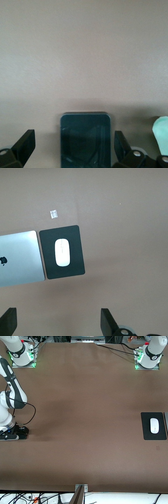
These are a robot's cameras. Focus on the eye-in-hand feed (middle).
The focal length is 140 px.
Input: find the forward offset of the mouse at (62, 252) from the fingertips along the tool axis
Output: About 41.7 centimetres
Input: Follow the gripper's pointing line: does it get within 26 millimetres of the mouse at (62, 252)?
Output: Nope
